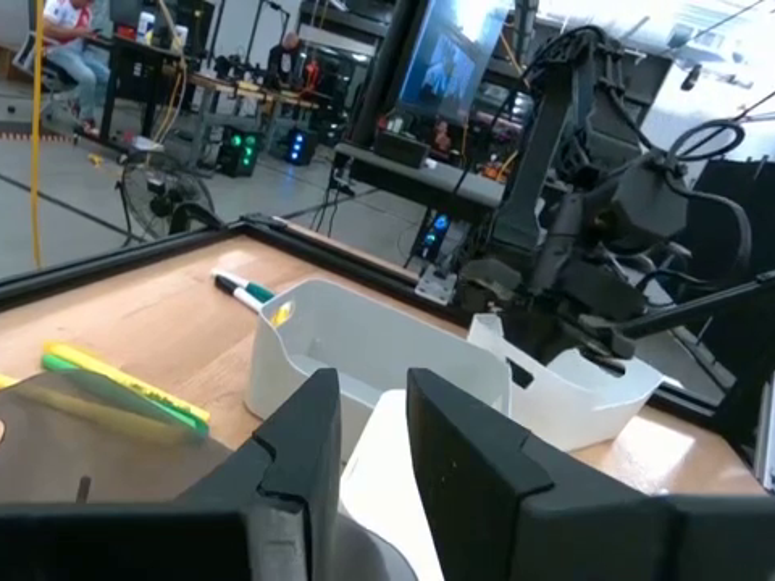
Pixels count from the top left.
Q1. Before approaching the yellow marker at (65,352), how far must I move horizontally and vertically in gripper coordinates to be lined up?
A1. left: 19.8 cm, then down: 11.5 cm

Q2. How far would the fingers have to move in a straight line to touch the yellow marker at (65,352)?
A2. roughly 33.9 cm

